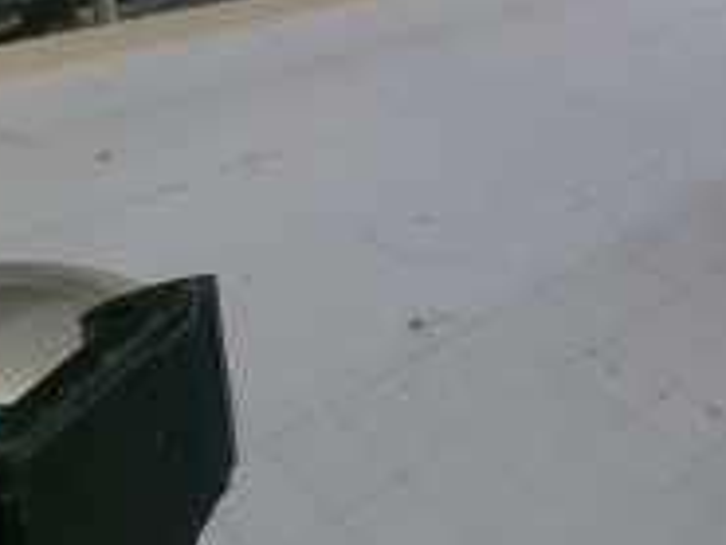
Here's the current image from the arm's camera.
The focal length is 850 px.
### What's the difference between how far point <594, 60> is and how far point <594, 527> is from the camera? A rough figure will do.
0.24 m

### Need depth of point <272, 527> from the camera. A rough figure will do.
0.20 m

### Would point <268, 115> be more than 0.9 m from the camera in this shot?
no

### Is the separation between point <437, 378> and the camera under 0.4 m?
yes

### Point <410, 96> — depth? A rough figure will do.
0.40 m

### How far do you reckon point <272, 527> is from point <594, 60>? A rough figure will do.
0.32 m

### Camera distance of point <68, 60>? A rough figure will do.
0.43 m

